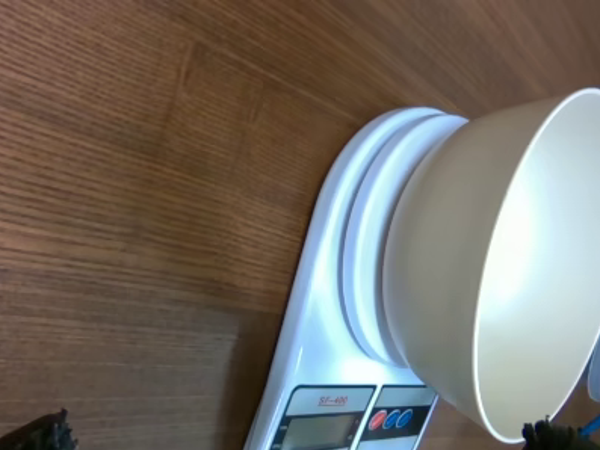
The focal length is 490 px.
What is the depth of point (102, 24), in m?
0.168
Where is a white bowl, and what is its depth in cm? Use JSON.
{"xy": [504, 299], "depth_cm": 30.7}
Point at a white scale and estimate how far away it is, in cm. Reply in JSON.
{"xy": [339, 423], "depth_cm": 27.4}
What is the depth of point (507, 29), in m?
0.339
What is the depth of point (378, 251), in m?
0.232
